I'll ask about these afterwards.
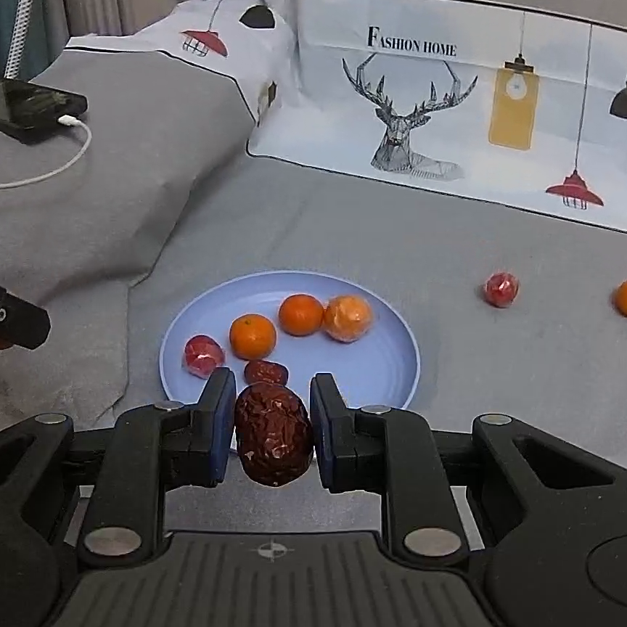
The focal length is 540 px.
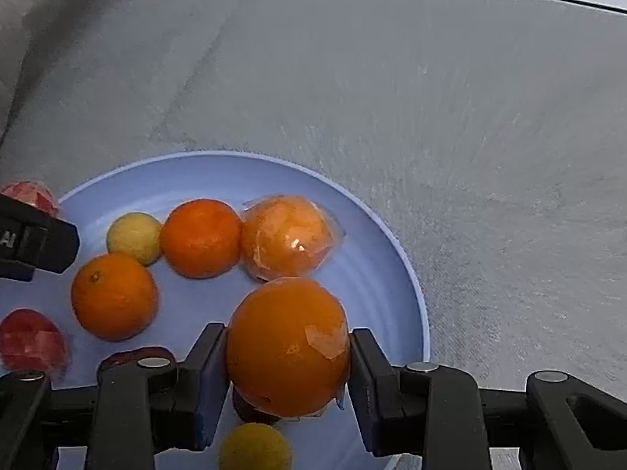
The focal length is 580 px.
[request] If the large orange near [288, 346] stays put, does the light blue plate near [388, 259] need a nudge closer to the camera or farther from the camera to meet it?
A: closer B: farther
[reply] A
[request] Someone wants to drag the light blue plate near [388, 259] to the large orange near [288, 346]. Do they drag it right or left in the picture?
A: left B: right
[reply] A
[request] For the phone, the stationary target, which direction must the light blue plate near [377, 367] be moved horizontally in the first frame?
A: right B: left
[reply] B
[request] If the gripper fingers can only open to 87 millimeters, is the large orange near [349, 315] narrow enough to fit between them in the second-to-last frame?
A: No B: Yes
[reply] B
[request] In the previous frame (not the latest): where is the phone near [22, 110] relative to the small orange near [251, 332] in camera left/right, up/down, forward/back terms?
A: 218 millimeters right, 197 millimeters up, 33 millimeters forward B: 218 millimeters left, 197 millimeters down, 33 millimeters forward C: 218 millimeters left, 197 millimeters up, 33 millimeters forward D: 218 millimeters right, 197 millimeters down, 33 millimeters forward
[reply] C
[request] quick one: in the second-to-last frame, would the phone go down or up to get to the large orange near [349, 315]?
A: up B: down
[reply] B
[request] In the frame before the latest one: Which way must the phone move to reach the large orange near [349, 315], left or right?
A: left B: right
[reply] B
